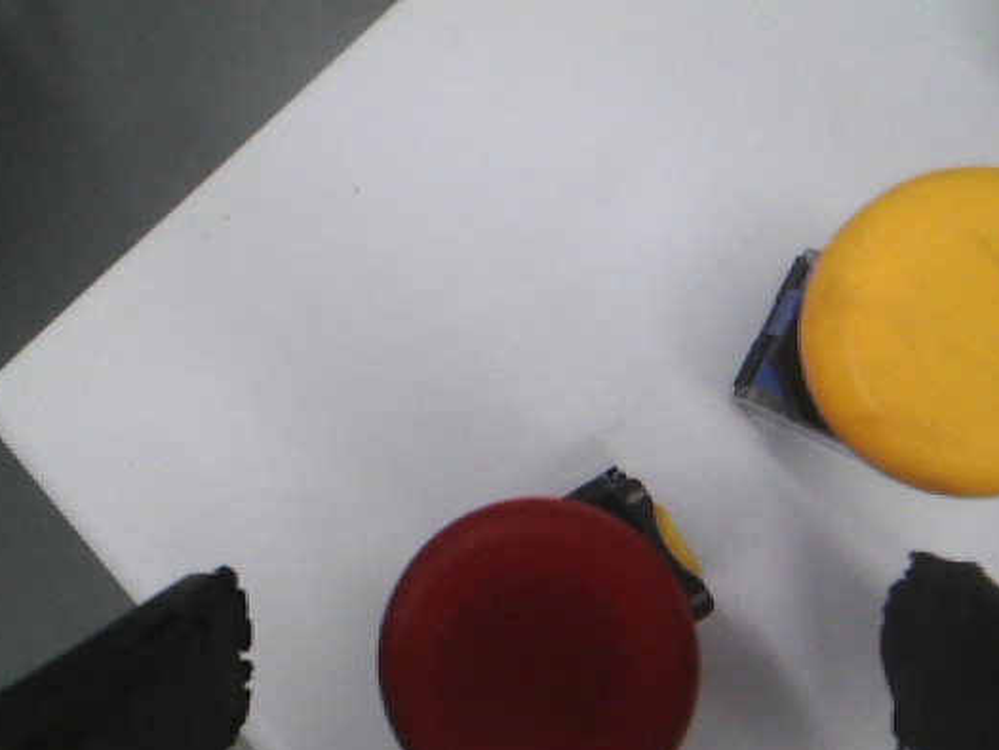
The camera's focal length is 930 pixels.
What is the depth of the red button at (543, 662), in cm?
10.8
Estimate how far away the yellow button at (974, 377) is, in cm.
10.6
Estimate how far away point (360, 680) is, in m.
0.186
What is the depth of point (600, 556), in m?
0.109
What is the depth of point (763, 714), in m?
0.178
